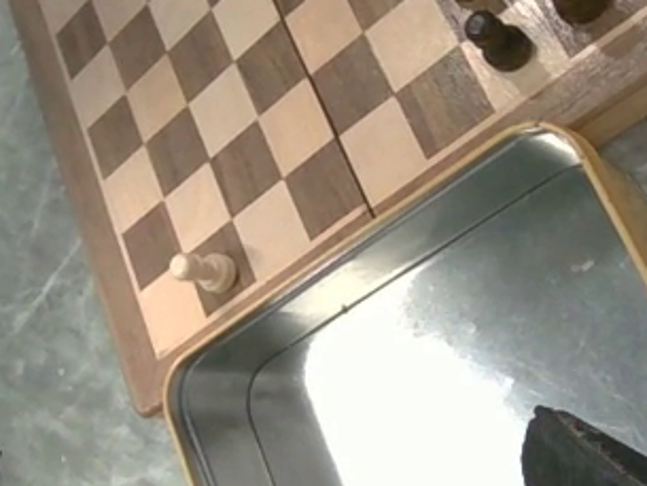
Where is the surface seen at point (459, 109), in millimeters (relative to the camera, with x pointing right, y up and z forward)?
(48, 47, 333)

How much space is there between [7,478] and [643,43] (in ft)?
1.240

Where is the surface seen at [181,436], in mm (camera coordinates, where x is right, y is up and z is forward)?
(-54, -73, 342)

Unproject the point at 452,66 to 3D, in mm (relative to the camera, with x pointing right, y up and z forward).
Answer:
(46, 62, 337)

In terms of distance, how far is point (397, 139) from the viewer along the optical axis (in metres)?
0.345

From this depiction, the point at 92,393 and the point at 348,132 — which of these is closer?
the point at 348,132

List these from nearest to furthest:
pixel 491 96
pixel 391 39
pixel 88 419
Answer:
pixel 491 96 → pixel 391 39 → pixel 88 419

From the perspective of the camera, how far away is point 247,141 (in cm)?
38.7

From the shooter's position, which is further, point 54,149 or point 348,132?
point 54,149

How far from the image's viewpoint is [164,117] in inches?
16.45

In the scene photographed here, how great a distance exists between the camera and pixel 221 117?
39.8 centimetres

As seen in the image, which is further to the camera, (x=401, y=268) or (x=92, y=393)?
(x=92, y=393)

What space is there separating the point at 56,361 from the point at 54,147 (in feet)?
0.361

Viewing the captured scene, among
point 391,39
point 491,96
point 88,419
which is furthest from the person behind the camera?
point 88,419

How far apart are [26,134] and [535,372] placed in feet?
1.072

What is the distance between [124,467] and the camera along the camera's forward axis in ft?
1.419

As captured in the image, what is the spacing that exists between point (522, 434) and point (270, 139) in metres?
0.154

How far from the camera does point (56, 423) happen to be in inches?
18.33

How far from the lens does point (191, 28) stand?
0.417 metres

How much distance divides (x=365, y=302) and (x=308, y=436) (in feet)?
0.199

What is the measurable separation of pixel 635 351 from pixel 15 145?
363 mm

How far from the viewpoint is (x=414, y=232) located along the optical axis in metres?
0.334

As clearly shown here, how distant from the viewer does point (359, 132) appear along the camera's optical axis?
35.5 cm
